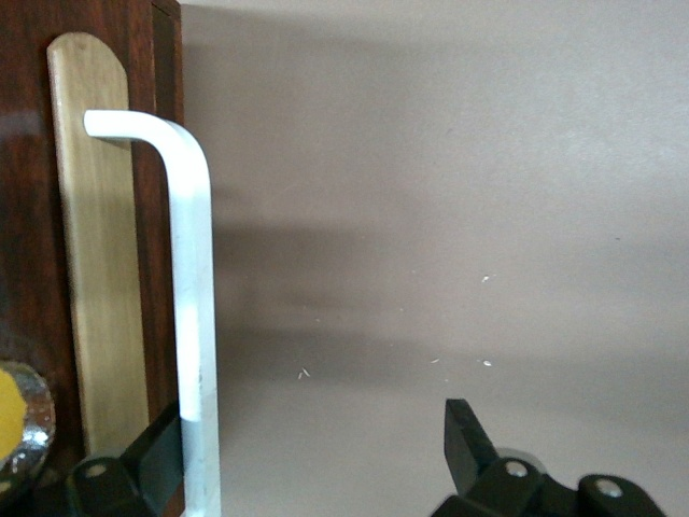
Input: Please report the left/right offset of the yellow block at (8, 388) from the gripper.
Output: Left 9.1 centimetres.
Input: How far is the white bar handle from my fingertips?
Output: Roughly 11.1 centimetres.
Input: From the hand camera, give the yellow block at (8, 388)'s vertical offset from the gripper centerline.
Output: Up 2.8 centimetres.
Input: For this image, determine the depth of the yellow block at (8, 388).
Output: Roughly 12.3 centimetres.
